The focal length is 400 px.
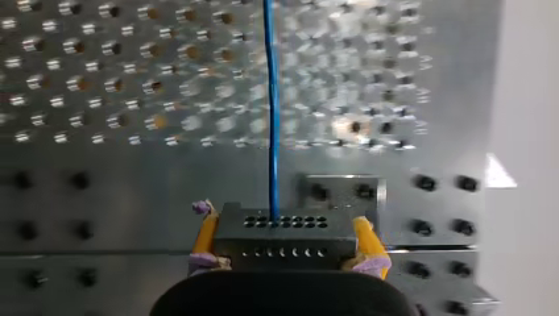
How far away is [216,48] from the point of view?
226 mm

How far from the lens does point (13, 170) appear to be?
0.729 feet

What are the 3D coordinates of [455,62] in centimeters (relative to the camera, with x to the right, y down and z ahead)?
(10.8, -6.6, 24.8)

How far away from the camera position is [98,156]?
0.745 ft

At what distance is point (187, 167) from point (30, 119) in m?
0.088

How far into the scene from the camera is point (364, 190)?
0.250 m

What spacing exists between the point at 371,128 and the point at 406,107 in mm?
26

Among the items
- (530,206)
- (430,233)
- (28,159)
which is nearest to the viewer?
(28,159)

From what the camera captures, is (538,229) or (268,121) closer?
(268,121)

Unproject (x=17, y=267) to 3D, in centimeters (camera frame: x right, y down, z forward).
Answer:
(-15.4, 5.8, 23.2)

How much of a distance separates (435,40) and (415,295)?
0.550 feet

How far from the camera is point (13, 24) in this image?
0.686 feet

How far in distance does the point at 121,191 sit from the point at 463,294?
0.235 m

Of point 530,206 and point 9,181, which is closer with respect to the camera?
point 9,181

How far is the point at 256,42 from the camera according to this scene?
229 mm

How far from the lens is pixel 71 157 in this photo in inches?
8.87

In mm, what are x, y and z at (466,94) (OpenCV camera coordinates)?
(117, -48, 253)

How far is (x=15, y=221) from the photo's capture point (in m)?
0.227

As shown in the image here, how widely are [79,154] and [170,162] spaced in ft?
0.163

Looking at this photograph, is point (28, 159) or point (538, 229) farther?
point (538, 229)

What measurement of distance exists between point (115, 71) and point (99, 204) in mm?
77

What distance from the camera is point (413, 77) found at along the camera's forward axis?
246mm

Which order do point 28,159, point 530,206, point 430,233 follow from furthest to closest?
point 530,206 > point 430,233 > point 28,159
